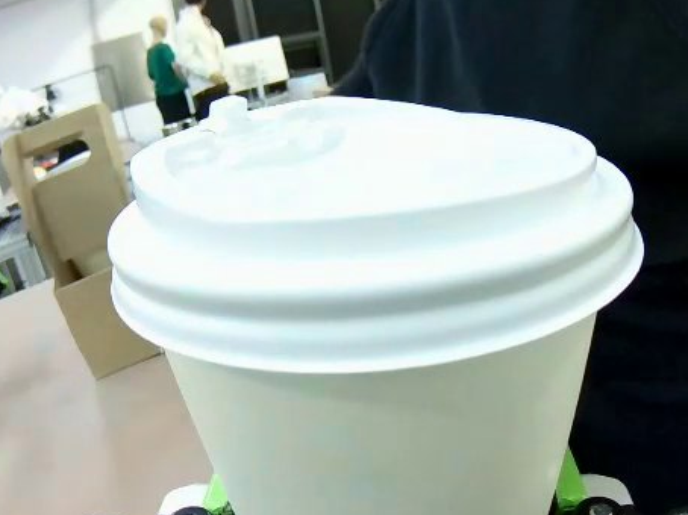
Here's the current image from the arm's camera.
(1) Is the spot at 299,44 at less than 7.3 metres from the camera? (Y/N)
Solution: Y
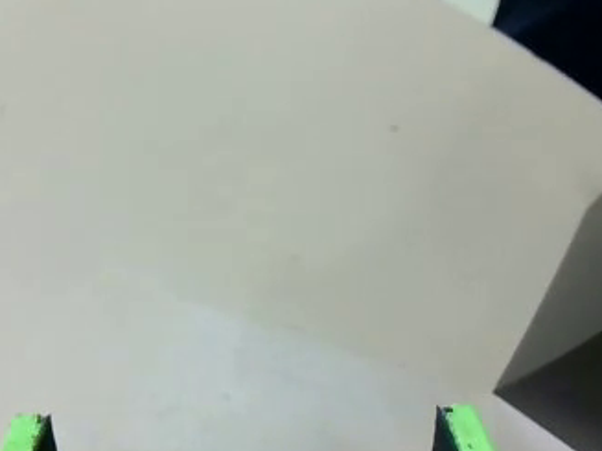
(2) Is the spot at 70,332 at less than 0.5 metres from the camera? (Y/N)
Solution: Y
